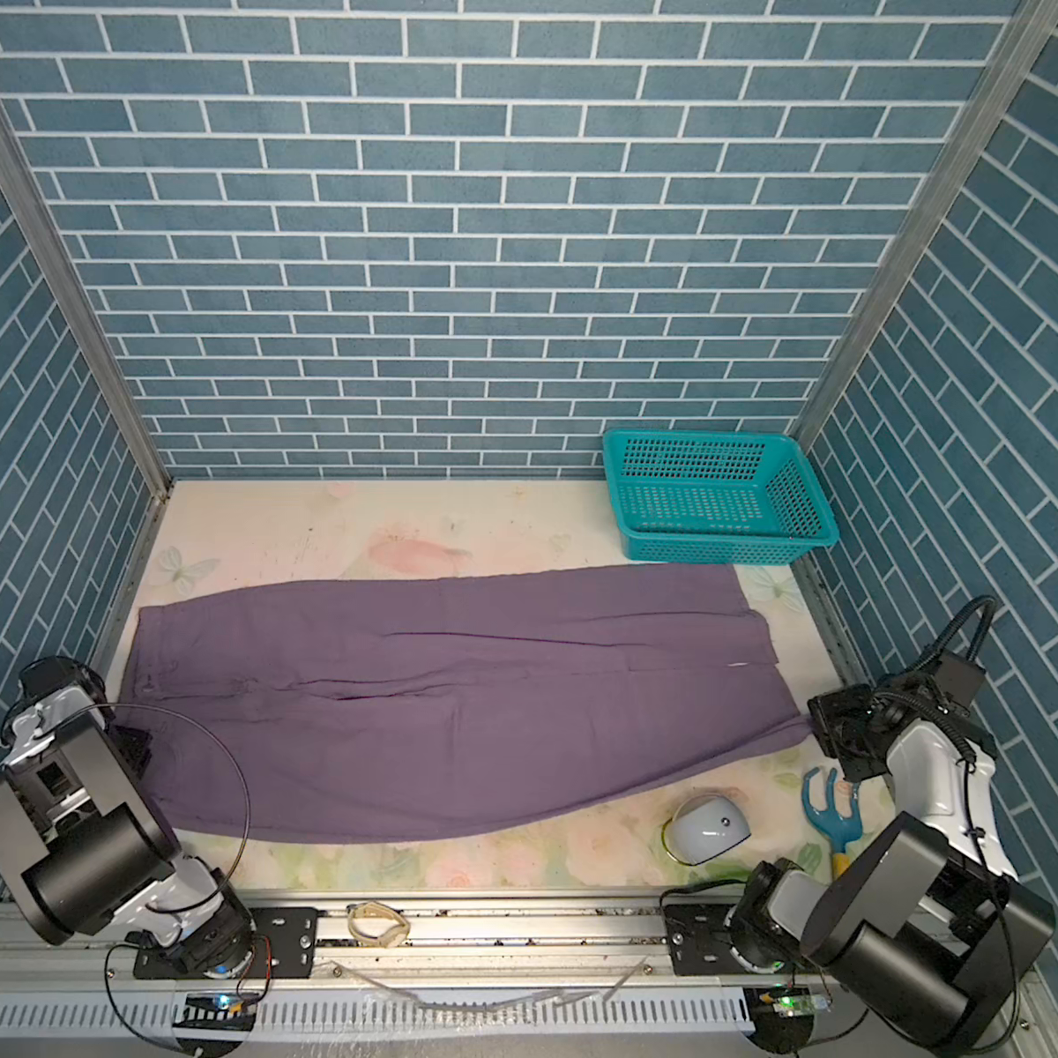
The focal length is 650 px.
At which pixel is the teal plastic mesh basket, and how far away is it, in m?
(673, 496), 1.217 m
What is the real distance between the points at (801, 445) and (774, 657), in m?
0.41
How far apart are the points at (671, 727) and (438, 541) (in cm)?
48.2
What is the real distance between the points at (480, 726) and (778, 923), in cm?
41.3
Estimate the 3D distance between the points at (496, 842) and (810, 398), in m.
0.90
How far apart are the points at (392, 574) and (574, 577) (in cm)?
30.9
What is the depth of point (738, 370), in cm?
109.1
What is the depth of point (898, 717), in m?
0.61
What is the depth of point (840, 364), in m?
1.05
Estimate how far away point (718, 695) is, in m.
1.00
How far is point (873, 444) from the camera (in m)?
1.01
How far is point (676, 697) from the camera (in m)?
0.99
